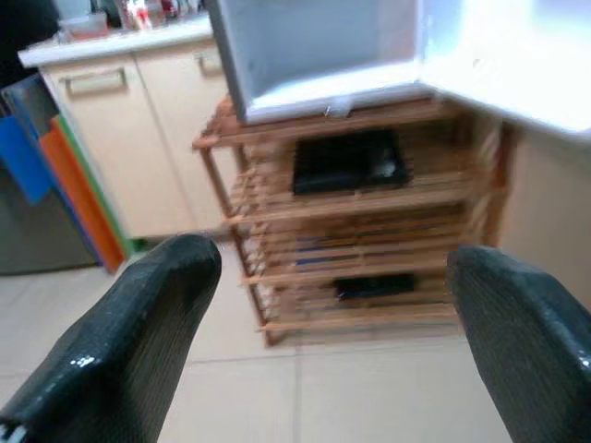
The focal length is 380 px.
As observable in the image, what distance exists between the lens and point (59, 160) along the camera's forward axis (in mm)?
1229

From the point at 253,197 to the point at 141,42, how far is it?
592 mm

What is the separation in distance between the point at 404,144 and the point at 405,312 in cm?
43.9

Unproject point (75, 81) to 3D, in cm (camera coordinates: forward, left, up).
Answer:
(115.1, 67.9, 41.7)

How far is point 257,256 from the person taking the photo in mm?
1012

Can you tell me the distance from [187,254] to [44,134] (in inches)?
54.37

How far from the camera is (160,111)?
3.905 ft

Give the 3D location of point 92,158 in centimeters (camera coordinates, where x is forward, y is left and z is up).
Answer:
(129.9, 70.6, 20.7)

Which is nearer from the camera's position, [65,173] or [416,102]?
[416,102]

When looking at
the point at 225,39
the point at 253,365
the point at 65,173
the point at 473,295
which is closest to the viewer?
the point at 473,295

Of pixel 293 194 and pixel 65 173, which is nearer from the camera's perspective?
pixel 293 194

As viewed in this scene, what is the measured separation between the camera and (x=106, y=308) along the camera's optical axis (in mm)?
64

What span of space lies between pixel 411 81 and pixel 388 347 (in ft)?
2.161

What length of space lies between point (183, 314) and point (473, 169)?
86.2 centimetres

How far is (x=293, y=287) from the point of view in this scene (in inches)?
44.73

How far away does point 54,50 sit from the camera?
109.8 cm

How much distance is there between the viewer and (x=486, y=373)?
0.273ft

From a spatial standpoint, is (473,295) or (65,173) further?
(65,173)

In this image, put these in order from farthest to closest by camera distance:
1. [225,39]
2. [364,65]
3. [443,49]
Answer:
[364,65]
[225,39]
[443,49]

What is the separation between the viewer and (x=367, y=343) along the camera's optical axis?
1009mm

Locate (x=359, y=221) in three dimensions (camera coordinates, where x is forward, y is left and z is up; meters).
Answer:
(1.022, -0.167, -0.007)

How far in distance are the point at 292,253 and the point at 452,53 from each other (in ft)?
2.000

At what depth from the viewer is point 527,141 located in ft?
2.186
